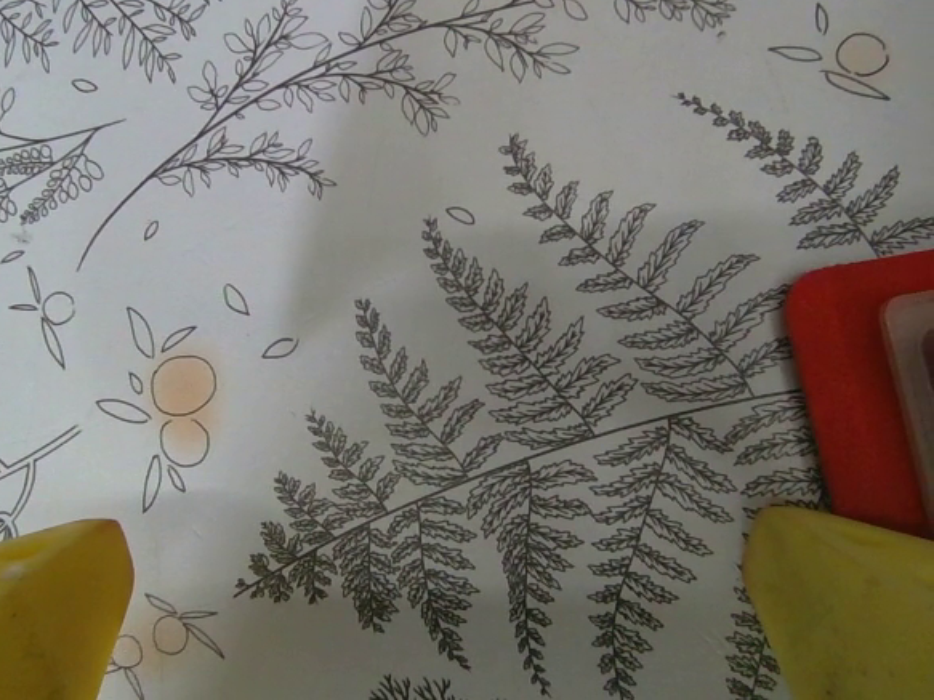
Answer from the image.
If I'm looking through this camera, how far away is the red cover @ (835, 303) in cm? Roughly is fine.
9 centimetres

Robot, how far up or down in your own frame do you need to shift to line up with the red cover in cm? Roughly is fine.
Up: 3 centimetres

Operator check: the red cover left or right of TCP?
Right

